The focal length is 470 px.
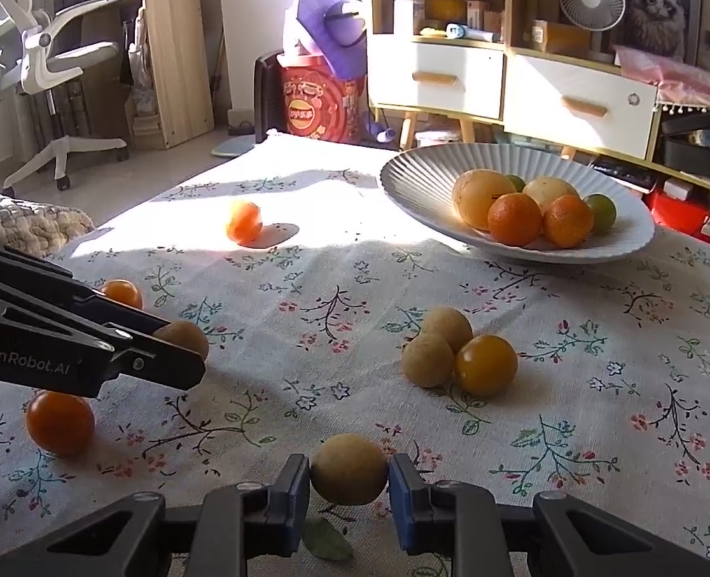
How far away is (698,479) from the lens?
0.510ft

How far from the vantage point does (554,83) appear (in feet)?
3.225

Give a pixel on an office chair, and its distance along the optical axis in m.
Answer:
[34, 44], 1.125 m

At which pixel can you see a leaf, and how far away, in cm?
(328, 539), 14.8 cm

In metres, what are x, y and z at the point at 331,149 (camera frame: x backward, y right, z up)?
(-0.495, -0.024, 0.150)

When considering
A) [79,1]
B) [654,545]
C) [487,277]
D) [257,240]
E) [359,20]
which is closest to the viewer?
[654,545]

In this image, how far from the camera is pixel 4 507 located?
14.6 centimetres

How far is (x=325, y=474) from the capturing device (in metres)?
0.125

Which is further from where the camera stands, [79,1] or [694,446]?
[79,1]

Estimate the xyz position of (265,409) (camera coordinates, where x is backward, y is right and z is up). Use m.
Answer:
(-0.205, -0.040, -0.054)

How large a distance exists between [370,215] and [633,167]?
988 mm

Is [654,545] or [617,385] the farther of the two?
[617,385]

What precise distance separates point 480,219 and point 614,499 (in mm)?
213

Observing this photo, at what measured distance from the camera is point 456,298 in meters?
0.272

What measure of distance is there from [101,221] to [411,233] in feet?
3.739

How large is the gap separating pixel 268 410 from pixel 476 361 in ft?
0.311

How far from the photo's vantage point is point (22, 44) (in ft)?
3.727

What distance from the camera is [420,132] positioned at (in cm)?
128.2

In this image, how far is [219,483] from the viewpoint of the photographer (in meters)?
0.168
